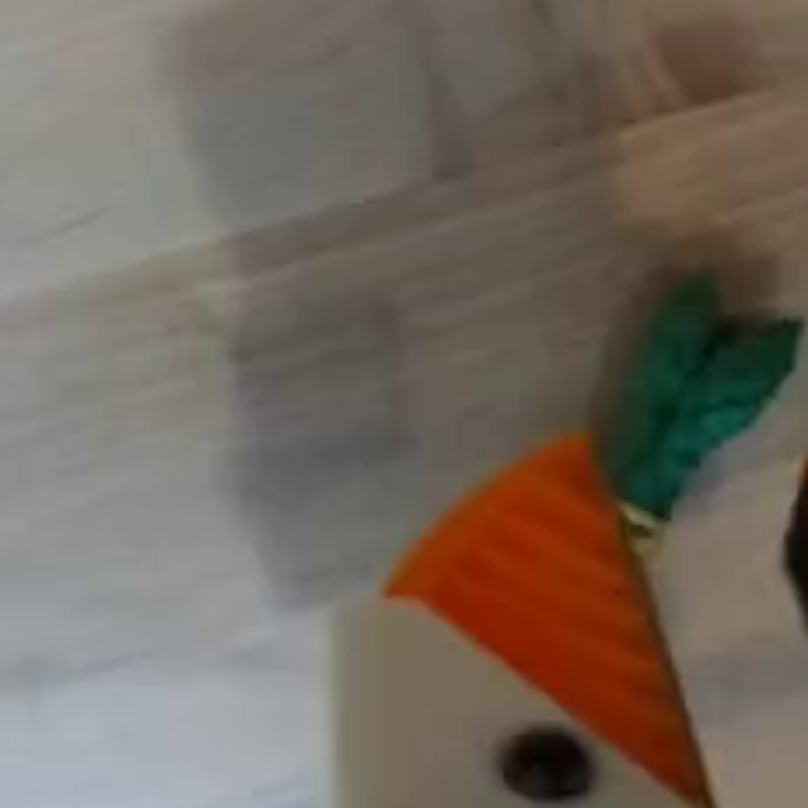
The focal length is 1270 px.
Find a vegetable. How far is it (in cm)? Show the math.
Location: (701, 397)
Endpoints: (620, 372), (741, 435)
Size in the image = √((741 - 620)² + (435 - 372)²) = 136 px
Actual size ≈ 3.2 cm
Depth = focal length · actual size / size in the image = 1270 · 3.2 / 136 = 29.9 cm
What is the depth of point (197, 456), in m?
0.294
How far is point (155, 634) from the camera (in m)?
0.310
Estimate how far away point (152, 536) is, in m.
0.300
